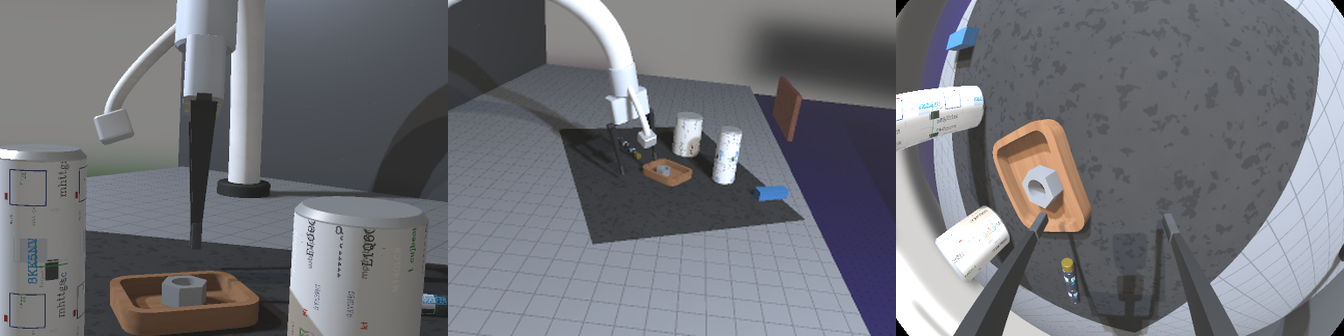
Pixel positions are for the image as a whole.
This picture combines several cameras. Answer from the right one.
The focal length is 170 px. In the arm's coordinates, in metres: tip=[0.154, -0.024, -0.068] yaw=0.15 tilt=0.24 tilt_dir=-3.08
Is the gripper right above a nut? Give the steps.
Nut: at (1036, 188)
Spot straight below the gripper: (1114, 198)
Gap right in the picture ≈ -0.074 m
Gap up in the picture ≈ 0.004 m
Picture right, in the arm's axes = (cos(yaw), sin(yaw)) = (cos(0.15), sin(0.15)) = (0.989, 0.149)
Picture up, in the arm's axes = (-sin(yaw), cos(yaw)) = (-0.149, 0.989)
Move = gap right * picture right + gap up * picture up = -0.074 * (0.989, 0.149) + 0.004 * (-0.149, 0.989) = (-0.074, -0.007) m
Target = tip + move = (0.154, -0.024) + (-0.074, -0.007) = (0.080, -0.031) m
Distance to move = sqrt((-0.074)^2 + (-0.007)^2) = 0.074 m
Lined up (within 0.02 m)? 0.074 >= 0.02, so no
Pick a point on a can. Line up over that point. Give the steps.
Can: at (948, 117)
Spot straight below the gripper: (1114, 198)
Gap right in the picture ≈ -0.157 m
Gap up in the picture ≈ 0.087 m
Picture right, in the arm's axes = (cos(yaw), sin(yaw)) = (cos(0.15), sin(0.15)) = (0.989, 0.149)
Picture up, in the arm's axes = (-sin(yaw), cos(yaw)) = (-0.149, 0.989)
Move = gap right * picture right + gap up * picture up = -0.157 * (0.989, 0.149) + 0.087 * (-0.149, 0.989) = (-0.168, 0.063) m
Target = tip + move = (0.154, -0.024) + (-0.168, 0.063) = (-0.014, 0.039) m
Distance to move = sqrt((-0.168)^2 + 0.063^2) = 0.179 m
Already lined up (within 0.02 m)? 0.179 >= 0.02, so no
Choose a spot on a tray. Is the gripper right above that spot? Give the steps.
Tray: at (1037, 155)
Spot straight below the gripper: (1114, 198)
Gap right in the picture ≈ -0.071 m
Gap up in the picture ≈ 0.036 m
Picture right, in the arm's axes = (cos(yaw), sin(yaw)) = (cos(0.15), sin(0.15)) = (0.989, 0.149)
Picture up, in the arm's axes = (-sin(yaw), cos(yaw)) = (-0.149, 0.989)
Move = gap right * picture right + gap up * picture up = -0.071 * (0.989, 0.149) + 0.036 * (-0.149, 0.989) = (-0.076, 0.025) m
Target = tip + move = (0.154, -0.024) + (-0.076, 0.025) = (0.078, 0.001) m
Distance to move = sqrt((-0.076)^2 + 0.025^2) = 0.080 m
Lined up (within 0.02 m)? 0.080 >= 0.02, so no
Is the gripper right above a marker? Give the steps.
Marker: at (1070, 279)
Spot straight below the gripper: (1114, 198)
Gap right in the picture ≈ -0.060 m
Gap up in the picture ≈ -0.132 m
Picture right, in the arm's axes = (cos(yaw), sin(yaw)) = (cos(0.15), sin(0.15)) = (0.989, 0.149)
Picture up, in the arm's axes = (-sin(yaw), cos(yaw)) = (-0.149, 0.989)
Move = gap right * picture right + gap up * picture up = -0.060 * (0.989, 0.149) + (-0.132) * (-0.149, 0.989) = (-0.040, -0.139) m
Target = tip + move = (0.154, -0.024) + (-0.040, -0.139) = (0.114, -0.163) m
Distance to move = sqrt((-0.040)^2 + (-0.139)^2) = 0.145 m
Lined up (within 0.02 m)? 0.145 >= 0.02, so no
